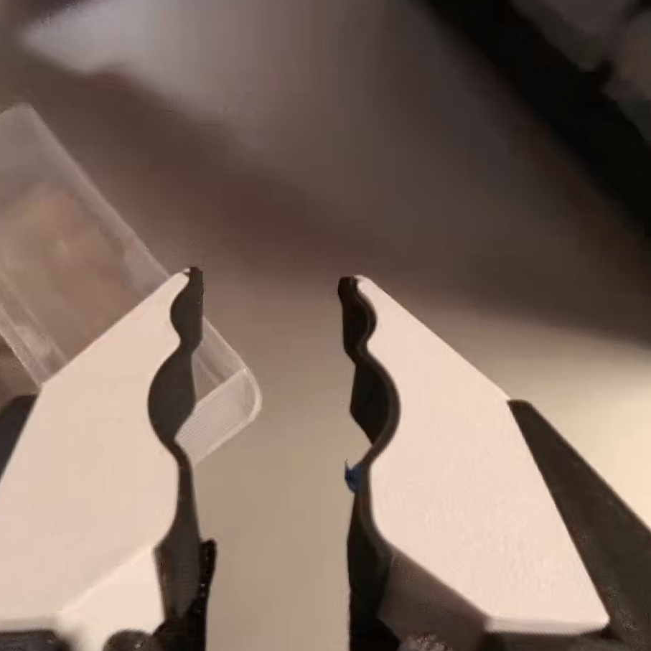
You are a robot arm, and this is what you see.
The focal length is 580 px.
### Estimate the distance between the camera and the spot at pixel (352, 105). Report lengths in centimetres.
Somewhere near 27.5 cm.

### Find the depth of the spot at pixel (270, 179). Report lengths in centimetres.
25.8 cm from the camera.

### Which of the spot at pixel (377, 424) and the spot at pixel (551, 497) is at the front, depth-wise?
The spot at pixel (551, 497) is closest.

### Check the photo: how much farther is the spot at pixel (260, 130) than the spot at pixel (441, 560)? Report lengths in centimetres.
Something like 19.7 cm.

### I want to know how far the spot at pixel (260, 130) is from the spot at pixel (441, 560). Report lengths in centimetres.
About 23.4 cm, straight-line.

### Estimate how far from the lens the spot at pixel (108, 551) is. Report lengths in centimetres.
Close to 6.7 cm.

